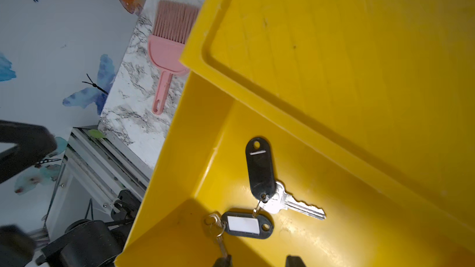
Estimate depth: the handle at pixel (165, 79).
375 millimeters
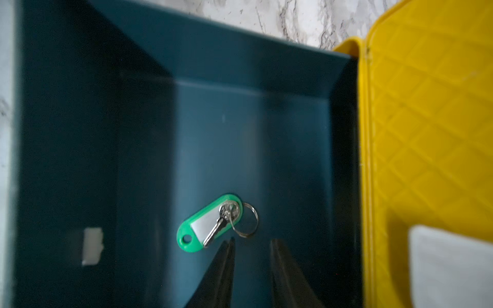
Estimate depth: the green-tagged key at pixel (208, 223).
119 millimeters
